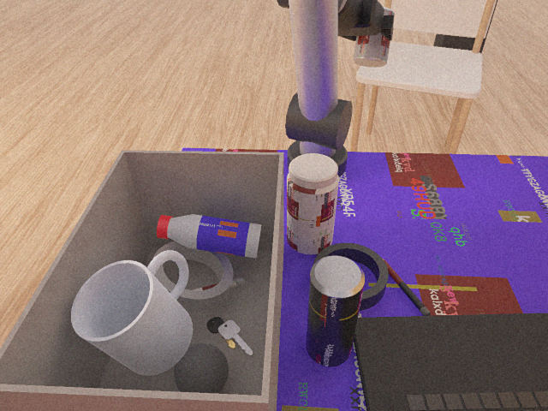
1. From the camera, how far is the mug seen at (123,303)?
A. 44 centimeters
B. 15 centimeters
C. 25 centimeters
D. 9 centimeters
A.
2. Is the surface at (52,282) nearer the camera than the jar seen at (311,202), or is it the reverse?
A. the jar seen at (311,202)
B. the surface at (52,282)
B.
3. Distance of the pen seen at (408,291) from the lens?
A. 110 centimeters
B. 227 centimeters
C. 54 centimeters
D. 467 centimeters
C.
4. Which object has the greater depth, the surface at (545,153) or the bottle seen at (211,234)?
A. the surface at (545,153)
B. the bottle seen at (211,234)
A.
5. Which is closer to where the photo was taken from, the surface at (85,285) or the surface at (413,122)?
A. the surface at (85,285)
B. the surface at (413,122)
A.
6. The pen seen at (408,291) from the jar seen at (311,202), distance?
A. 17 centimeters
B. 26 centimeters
A.
